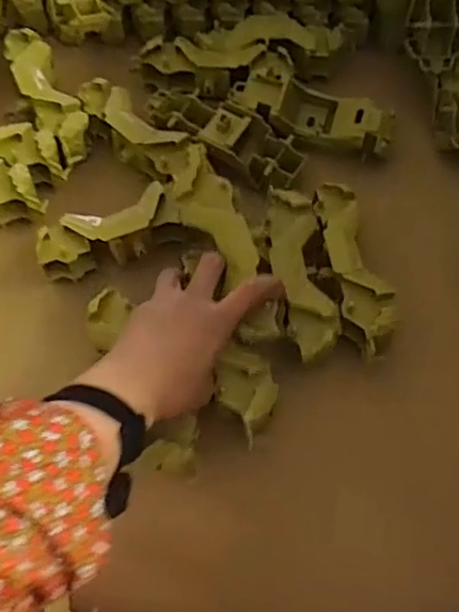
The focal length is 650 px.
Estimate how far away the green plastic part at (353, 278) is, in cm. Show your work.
Endpoints: (330, 184), (377, 355)
Physical span: about 15.8 cm
Span in the image = sqrt((377 - 330)^2 + (355 - 184)^2) = 177 px
Distance from the camera = focal length * physical span / span in the image = 650 * 15.8 / 177 = 58.0 cm
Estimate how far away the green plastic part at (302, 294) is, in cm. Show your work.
Endpoints: (278, 189), (316, 356)
Physical span: about 14.9 cm
Span in the image = sqrt((316 - 278)^2 + (356 - 189)^2) = 171 px
Distance from the camera = focal length * physical span / span in the image = 650 * 14.9 / 171 = 56.6 cm
